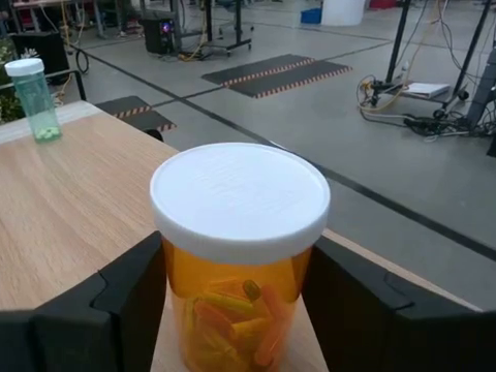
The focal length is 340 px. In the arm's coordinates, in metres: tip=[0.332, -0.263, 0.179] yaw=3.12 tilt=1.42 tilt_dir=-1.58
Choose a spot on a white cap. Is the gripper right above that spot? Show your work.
White cap: at (239, 196)
Where the gripper would land: (233, 248)
Error right in the picture ≈ 0.001 m
Error up in the picture ≈ -0.011 m (measured parallel to the ground, though from here the point appears above the landing spot)
Picture right, in the arm's axes = (cos(yaw), sin(yaw)) = (cos(3.12), sin(3.12)) = (-1.000, 0.022)
Picture up, in the arm's axes = (-sin(yaw), cos(yaw)) = (-0.022, -1.000)
Move = error right × picture right + error up × picture up = 0.001 × (-1.000, 0.022) + (-0.011) × (-0.022, -1.000) = (-0.001, 0.011) m
Goal = tip + move = (0.332, -0.263) + (-0.001, 0.011) = (0.331, -0.252) m
Length of the move = √((-0.001)² + 0.011²) = 0.011 m
Lined up (within 0.02 m)? 0.011 < 0.02, so yes
